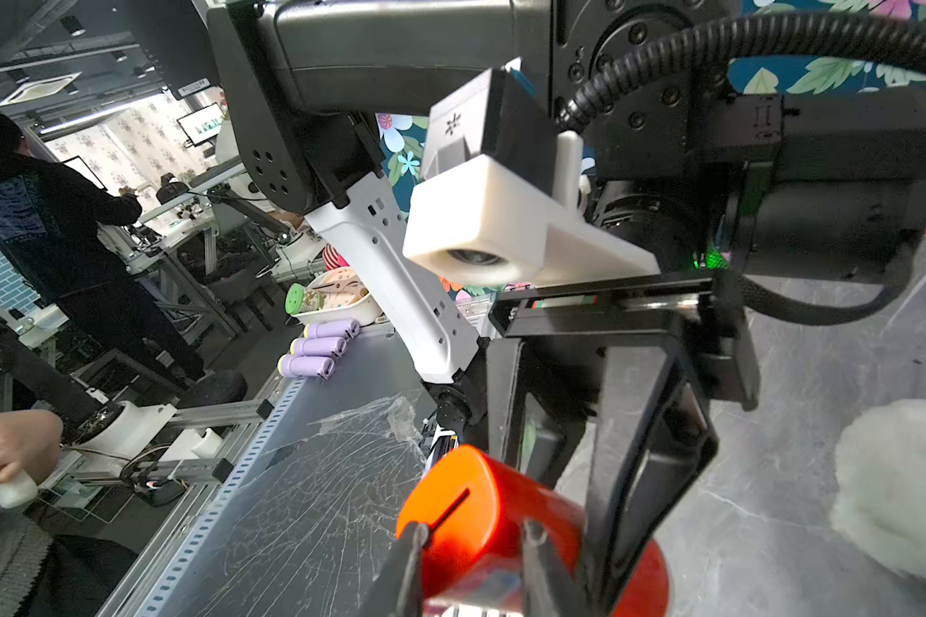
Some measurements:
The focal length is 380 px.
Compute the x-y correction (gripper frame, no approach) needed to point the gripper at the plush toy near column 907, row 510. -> It's 29.2 cm to the right and 12.5 cm down in the gripper's frame.
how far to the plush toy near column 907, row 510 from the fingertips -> The plush toy near column 907, row 510 is 33.6 cm away.
